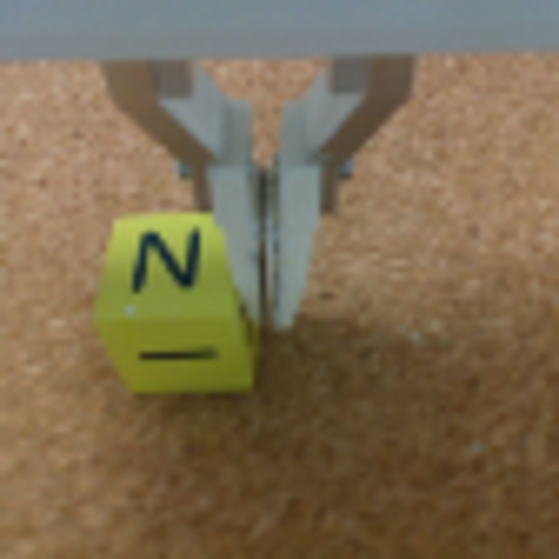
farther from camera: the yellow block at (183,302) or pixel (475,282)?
pixel (475,282)

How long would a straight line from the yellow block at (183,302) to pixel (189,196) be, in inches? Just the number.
4

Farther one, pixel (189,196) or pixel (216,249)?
pixel (189,196)

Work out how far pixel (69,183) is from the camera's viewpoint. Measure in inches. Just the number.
10

